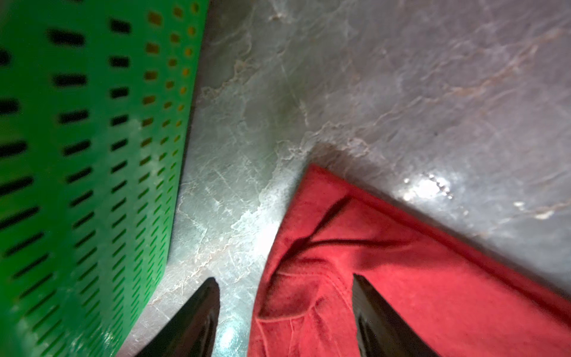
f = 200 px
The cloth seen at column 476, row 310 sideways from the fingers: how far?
4.0 inches right.

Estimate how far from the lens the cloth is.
4.1 inches.

